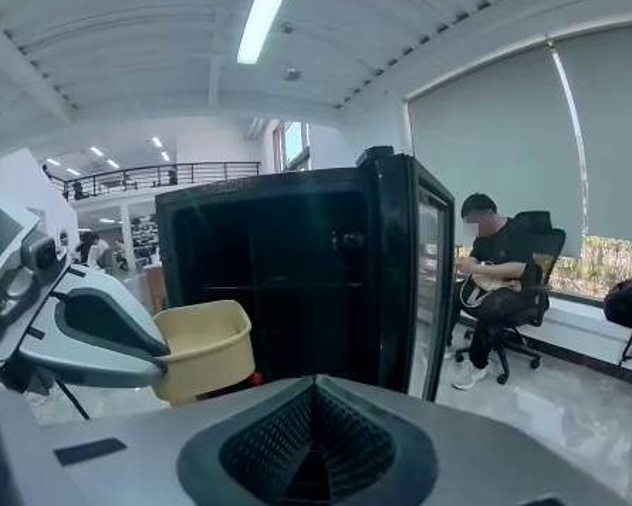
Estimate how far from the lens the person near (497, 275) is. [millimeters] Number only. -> 1028
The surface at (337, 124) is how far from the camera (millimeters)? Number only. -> 3114
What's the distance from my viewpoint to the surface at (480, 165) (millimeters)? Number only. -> 1662
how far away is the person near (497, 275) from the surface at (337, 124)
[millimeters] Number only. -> 3055
